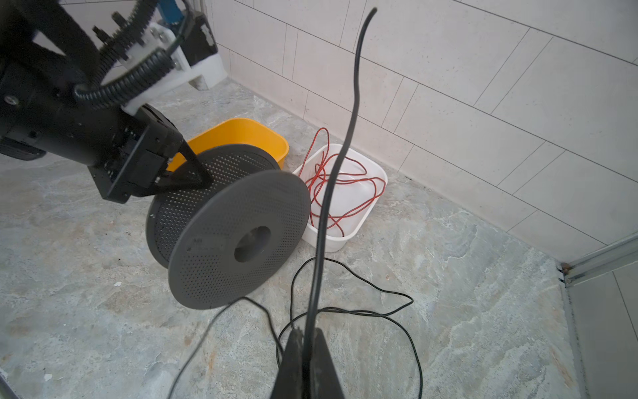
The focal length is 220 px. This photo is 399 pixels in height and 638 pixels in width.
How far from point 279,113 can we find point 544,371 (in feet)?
2.583

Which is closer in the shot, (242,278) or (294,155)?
(242,278)

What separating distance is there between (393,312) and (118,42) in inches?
17.71

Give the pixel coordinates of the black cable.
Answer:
[324, 221]

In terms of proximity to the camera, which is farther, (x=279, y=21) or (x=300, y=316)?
(x=279, y=21)

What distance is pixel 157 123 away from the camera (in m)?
0.169

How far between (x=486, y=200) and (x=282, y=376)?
2.253ft

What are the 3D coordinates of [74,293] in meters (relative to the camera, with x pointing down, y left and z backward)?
(0.104, 0.330, -0.316)

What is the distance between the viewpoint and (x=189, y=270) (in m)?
0.223

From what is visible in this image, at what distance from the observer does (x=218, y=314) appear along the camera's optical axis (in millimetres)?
334

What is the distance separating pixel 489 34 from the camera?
40.9 centimetres

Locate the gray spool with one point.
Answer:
(213, 242)

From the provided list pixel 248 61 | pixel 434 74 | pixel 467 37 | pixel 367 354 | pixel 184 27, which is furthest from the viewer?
pixel 248 61

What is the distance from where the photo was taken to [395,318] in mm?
381

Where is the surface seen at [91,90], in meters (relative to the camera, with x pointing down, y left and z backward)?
(-0.067, 0.123, -0.128)

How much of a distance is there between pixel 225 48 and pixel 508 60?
2.464 feet

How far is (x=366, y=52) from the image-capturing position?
0.529 meters

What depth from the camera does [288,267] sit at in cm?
39.6

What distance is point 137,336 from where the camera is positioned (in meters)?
0.301
